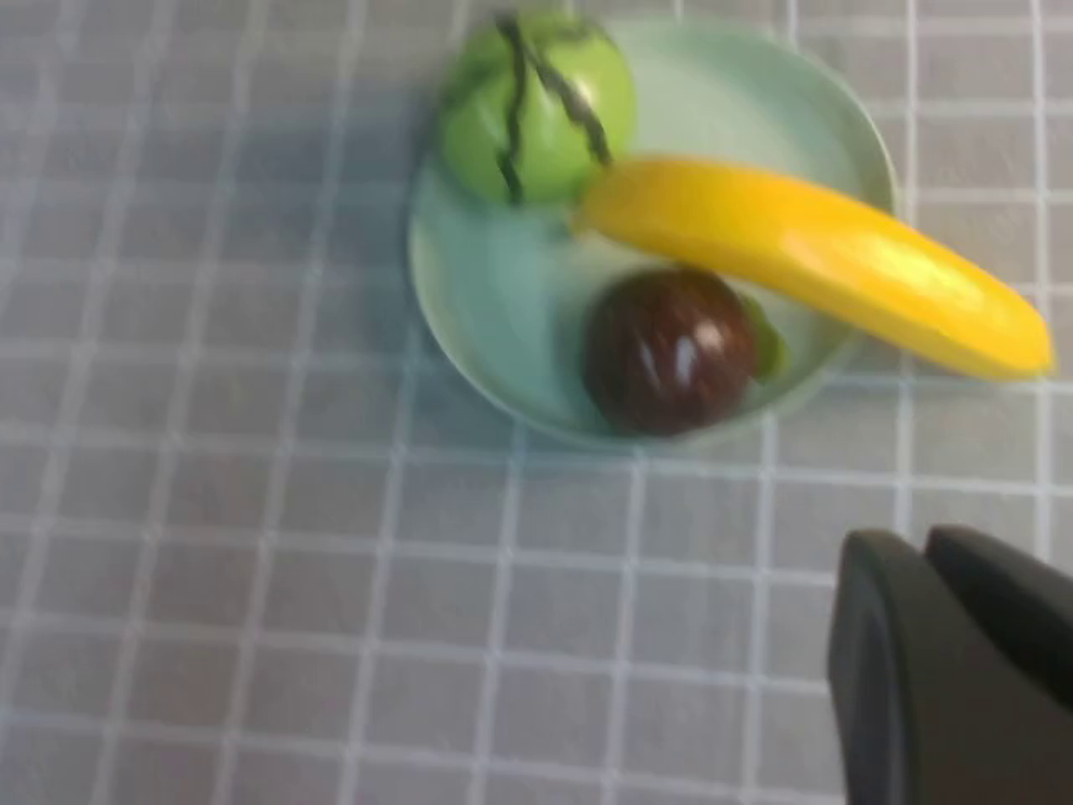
[request] x, y, z in millimeters of the banana relative to the camera (x right, y down, z forward)?
[reply] 91, -54, 332
